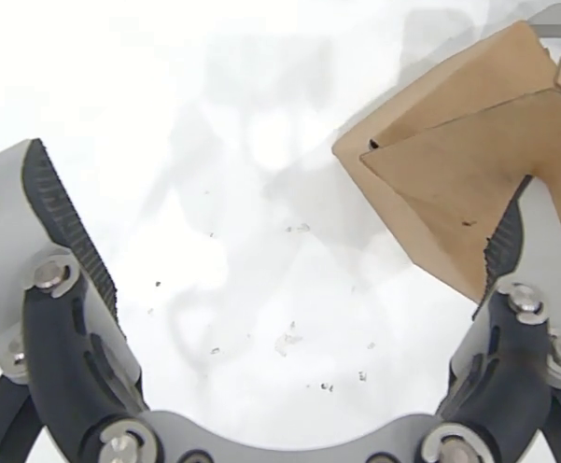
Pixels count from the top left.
how far away is point column 140, row 9 from the camera in this shot
Give it in metres.
0.219 m.
Quick one: depth of point column 409, row 272, in metres?
0.256 m from the camera.
Please tell me the depth of point column 386, row 233 as seen from the camera. Give it in metres.
Close to 0.251 m.
Give an estimate of the distance between point column 438, row 44 and point column 270, row 130. Give it in metres.
Close to 0.106 m.
Find the depth of point column 165, row 88. Give it in metres.
Around 0.228 m.
